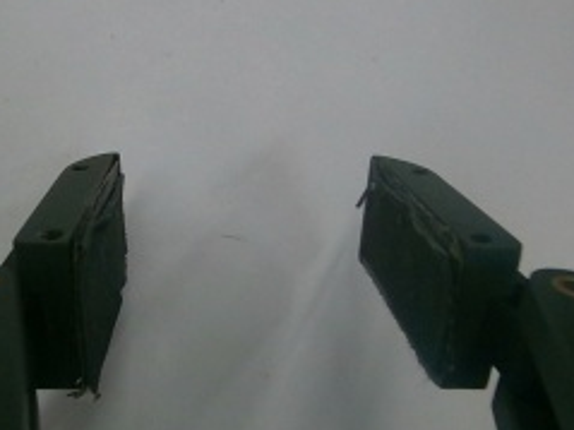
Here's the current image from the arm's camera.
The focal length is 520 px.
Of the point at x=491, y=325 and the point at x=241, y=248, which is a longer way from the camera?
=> point at x=241, y=248
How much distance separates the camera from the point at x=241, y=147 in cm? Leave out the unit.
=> 12.9
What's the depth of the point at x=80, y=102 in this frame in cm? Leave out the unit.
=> 12.0
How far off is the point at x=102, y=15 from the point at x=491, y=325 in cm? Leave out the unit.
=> 11.2
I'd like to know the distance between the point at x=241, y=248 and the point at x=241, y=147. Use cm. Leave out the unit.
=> 2.6
